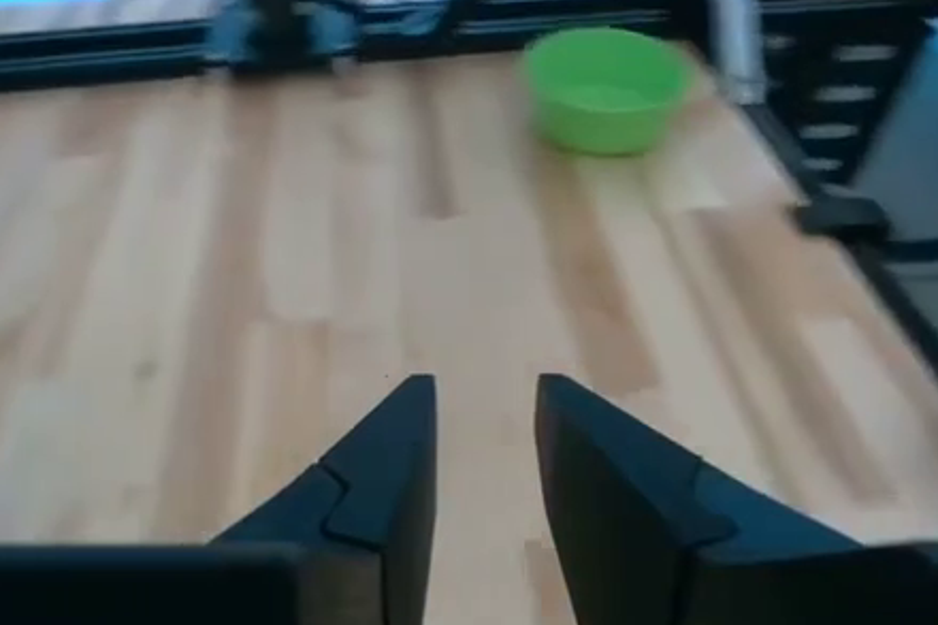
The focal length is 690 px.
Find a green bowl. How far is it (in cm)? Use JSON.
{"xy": [608, 77], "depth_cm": 54.6}
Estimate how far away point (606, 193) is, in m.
0.475
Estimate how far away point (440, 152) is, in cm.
51.4
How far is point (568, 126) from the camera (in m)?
0.489
